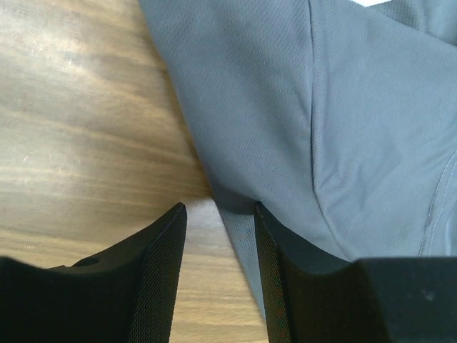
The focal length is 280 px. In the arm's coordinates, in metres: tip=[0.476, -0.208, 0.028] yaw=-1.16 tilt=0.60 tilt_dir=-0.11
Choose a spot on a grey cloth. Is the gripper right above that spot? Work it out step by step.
Grey cloth: at (318, 103)
Where the gripper would land: (214, 204)
Error right in the image ≈ 0.054 m
Error up in the image ≈ 0.054 m
Image right, in the arm's axes = (cos(yaw), sin(yaw)) = (cos(-1.16), sin(-1.16)) = (0.399, -0.917)
Image up, in the arm's axes = (-sin(yaw), cos(yaw)) = (0.917, 0.399)
Move = error right * image right + error up * image up = 0.054 * (0.399, -0.917) + 0.054 * (0.917, 0.399) = (0.071, -0.028) m
Goal = tip + move = (0.476, -0.208) + (0.071, -0.028) = (0.547, -0.236) m
Distance to move = sqrt(0.071^2 + (-0.028)^2) = 0.076 m
Lined up (within 0.02 m)? 0.076 >= 0.02, so no
